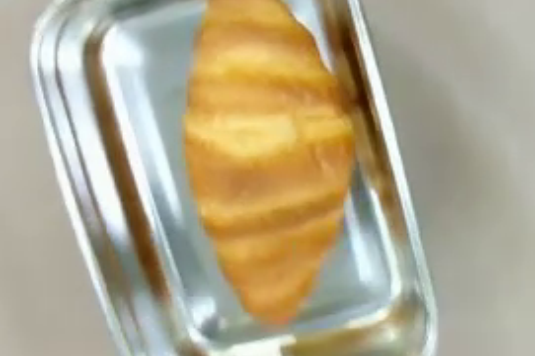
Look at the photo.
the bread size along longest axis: 12.9 cm
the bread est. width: 6.8 cm
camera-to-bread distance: 26.9 cm
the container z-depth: 27.6 cm
